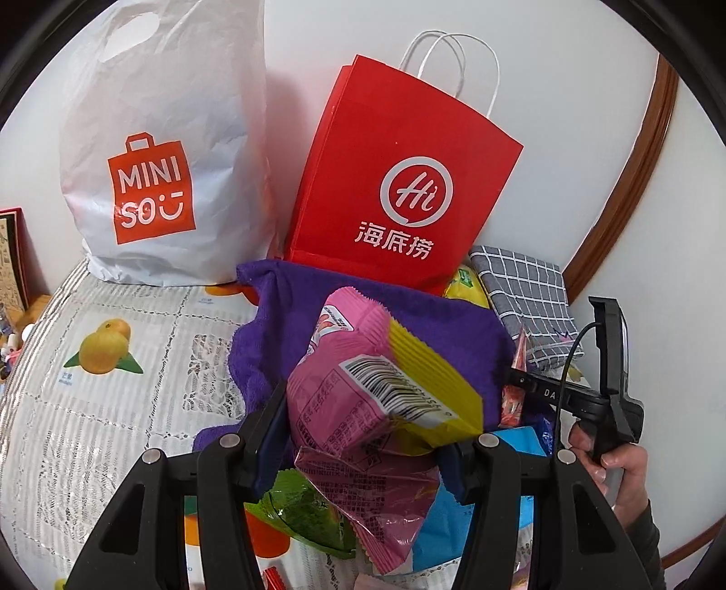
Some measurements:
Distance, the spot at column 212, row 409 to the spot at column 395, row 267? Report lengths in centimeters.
25.9 centimeters
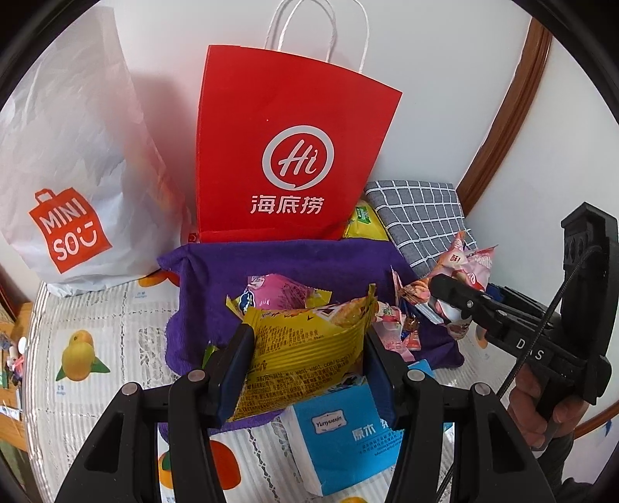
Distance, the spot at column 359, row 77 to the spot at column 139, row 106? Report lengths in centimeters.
23.4 centimeters
